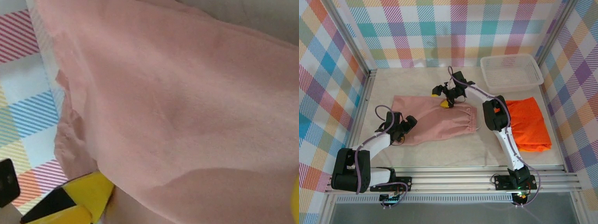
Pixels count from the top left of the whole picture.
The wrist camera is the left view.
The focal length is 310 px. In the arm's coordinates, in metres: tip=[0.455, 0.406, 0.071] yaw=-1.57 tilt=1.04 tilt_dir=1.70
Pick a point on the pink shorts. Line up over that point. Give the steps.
Pink shorts: pixel (199, 106)
Going straight down, the gripper lands at: (231, 142)
Gap right in the image ≈ -0.016 m
Gap up in the image ≈ 0.007 m
Image right, in the arm's axes = (cos(yaw), sin(yaw)) = (cos(-1.57), sin(-1.57)) = (0.001, -1.000)
Image up, in the arm's axes = (-sin(yaw), cos(yaw)) = (1.000, 0.001)
Move = gap right · image right + gap up · image up = -0.016 · (0.001, -1.000) + 0.007 · (1.000, 0.001) = (0.007, 0.016) m
Target = tip + move = (0.455, 0.406) + (0.007, 0.016) = (0.462, 0.422) m
Length of the move = √(0.007² + 0.016²) = 0.017 m
Lined up before the move (within 0.02 m)? 0.017 < 0.02, so yes
